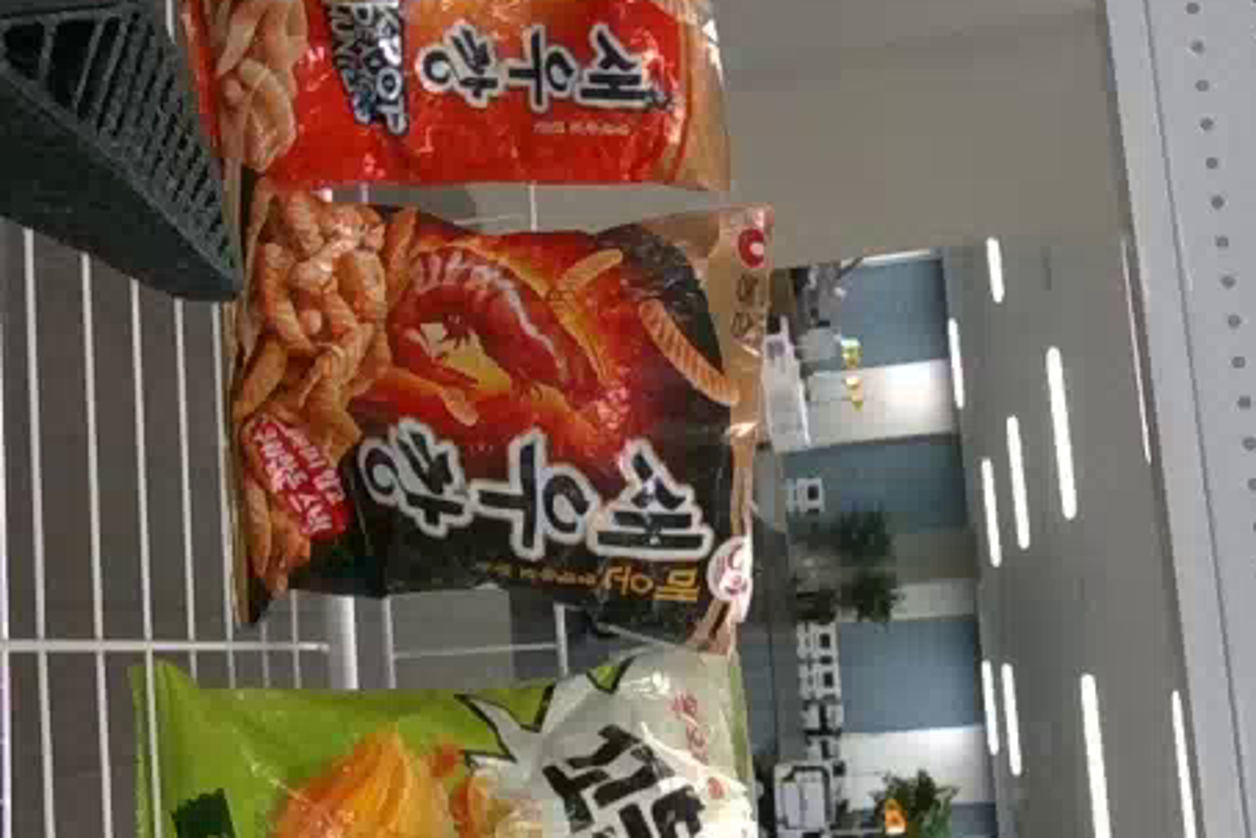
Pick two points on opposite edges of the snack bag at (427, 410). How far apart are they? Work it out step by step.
True span: about 19.1 cm
Endpoints: (234, 399), (756, 430)
Apparent span = sqrt((756 - 234)^2 + (430 - 399)^2) = 523 px
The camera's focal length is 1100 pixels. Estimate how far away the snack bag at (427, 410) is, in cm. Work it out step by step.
Depth = focal length * true span / apparent span = 1100 * 19.1 / 523 = 40.2 cm
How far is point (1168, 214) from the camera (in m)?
0.425
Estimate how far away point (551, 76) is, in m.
0.424
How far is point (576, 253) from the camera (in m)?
0.395
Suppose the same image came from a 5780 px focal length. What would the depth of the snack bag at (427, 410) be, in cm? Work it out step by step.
Depth = focal length * true span / apparent span = 5780 * 19.1 / 523 = 211.1 cm
